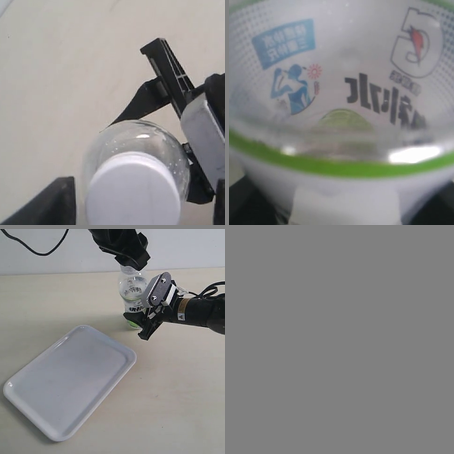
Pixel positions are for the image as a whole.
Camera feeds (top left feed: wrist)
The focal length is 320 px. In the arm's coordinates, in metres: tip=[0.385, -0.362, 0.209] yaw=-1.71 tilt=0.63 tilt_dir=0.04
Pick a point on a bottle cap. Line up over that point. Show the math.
Bottle cap: at (132, 212)
Going straight down, the gripper lands at: (150, 201)
Gap right in the picture ≈ -0.007 m
Gap up in the picture ≈ -0.004 m
Picture right, in the arm's axes = (cos(yaw), sin(yaw)) = (cos(-1.71), sin(-1.71)) = (-0.139, -0.990)
Picture up, in the arm's axes = (-sin(yaw), cos(yaw)) = (0.990, -0.139)
Move = gap right * picture right + gap up * picture up = -0.007 * (-0.139, -0.990) + (-0.004) * (0.990, -0.139) = (-0.003, 0.007) m
New position = tip + move = (0.385, -0.362) + (-0.003, 0.007) = (0.382, -0.355) m
Length of the move = sqrt((-0.003)^2 + 0.007^2) = 0.008 m
Lined up already (within 0.02 m)? 0.008 < 0.02, so yes
